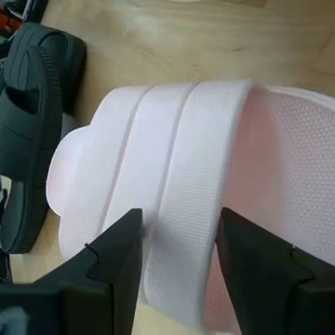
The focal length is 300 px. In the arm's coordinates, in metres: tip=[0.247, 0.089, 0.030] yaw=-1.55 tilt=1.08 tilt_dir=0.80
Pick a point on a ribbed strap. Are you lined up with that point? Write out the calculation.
Ribbed strap: at (186, 148)
Going straight down, the gripper lands at: (177, 220)
Error right in the image ~ 0.012 m
Error up in the image ~ 0.023 m
Image right, in the arm's axes = (cos(yaw), sin(yaw)) = (cos(-1.55), sin(-1.55)) = (0.021, -1.000)
Image up, in the arm's axes = (-sin(yaw), cos(yaw)) = (1.000, 0.021)
Move = error right * image right + error up * image up = 0.012 * (0.021, -1.000) + 0.023 * (1.000, 0.021) = (0.023, -0.012) m
Target = tip + move = (0.247, 0.089) + (0.023, -0.012) = (0.270, 0.077) m
Length of the move = sqrt(0.023**2 + (-0.012)**2) = 0.026 m
Lined up (within 0.02 m)? 0.026 >= 0.02, so no
